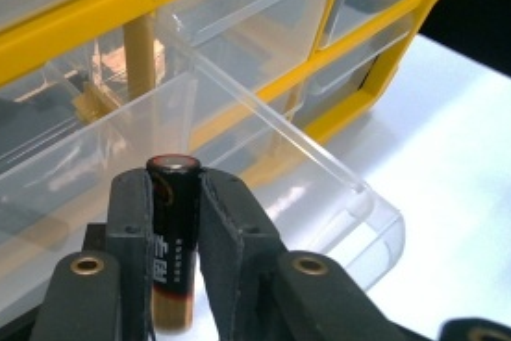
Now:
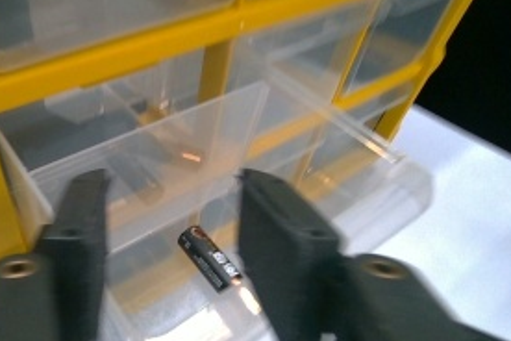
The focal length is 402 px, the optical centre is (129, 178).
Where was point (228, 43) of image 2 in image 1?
[146, 19]
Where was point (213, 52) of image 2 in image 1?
[131, 32]
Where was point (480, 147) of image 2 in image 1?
[494, 77]
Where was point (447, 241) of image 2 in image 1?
[448, 197]
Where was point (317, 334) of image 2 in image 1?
on the gripper
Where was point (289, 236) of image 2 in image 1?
on the gripper
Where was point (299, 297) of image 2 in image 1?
on the gripper
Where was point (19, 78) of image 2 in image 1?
out of view
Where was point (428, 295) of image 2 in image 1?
on the gripper
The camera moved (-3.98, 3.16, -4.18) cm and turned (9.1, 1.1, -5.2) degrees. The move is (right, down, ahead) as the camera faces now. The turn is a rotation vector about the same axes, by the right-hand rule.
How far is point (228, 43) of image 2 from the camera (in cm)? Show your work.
In image 1: (146, 19)
Lens distortion: small
Without the rotation = (146, 19) rotated by (-9.1, -1.1, 5.2) degrees = (148, 91)
Parallax in x = 148 - 228 = -80 px
Pixels from centre = 148 - 129 = 19 px
Depth = (focal length * move right - pixels from centre * move ahead) / parallax = (402 * (-3.98) - 19 * (-4.18)) / (-80) = (-1599.96 - (-79.42)) / (-80) = -1520.54 / (-80) = 19.0 cm
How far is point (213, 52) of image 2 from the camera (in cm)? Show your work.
In image 1: (131, 32)
Lens distortion: small
Without the rotation = (131, 32) rotated by (-9.1, -1.1, 5.2) degrees = (133, 101)
Parallax in x = 133 - 213 = -80 px
Pixels from centre = 133 - 129 = 4 px
Depth = (focal length * move right - pixels from centre * move ahead) / parallax = (402 * (-3.98) - 4 * (-4.18)) / (-80) = (-1599.96 - (-16.72)) / (-80) = -1583.24 / (-80) = 19.8 cm
